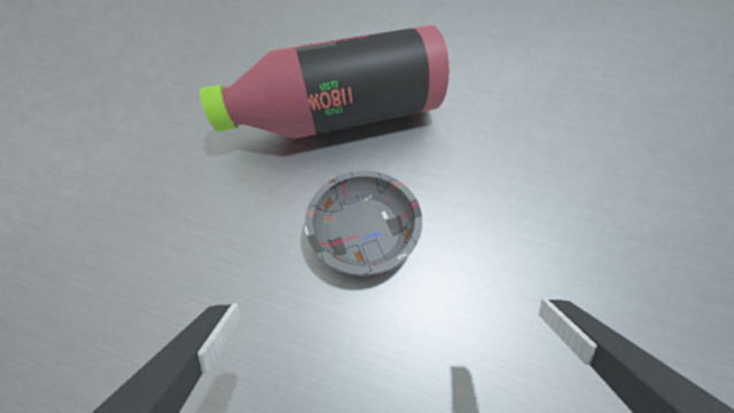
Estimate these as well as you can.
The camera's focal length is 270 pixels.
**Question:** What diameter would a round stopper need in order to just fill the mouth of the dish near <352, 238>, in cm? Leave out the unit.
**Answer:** 6

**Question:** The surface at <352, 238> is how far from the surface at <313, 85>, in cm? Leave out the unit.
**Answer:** 10

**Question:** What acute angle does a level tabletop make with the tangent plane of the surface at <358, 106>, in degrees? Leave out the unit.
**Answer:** 84

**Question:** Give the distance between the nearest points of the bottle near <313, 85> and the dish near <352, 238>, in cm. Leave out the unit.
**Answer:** 4

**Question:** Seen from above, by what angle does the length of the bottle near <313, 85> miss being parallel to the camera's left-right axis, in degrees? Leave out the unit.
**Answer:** 16

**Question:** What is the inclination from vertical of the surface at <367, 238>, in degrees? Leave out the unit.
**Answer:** 90

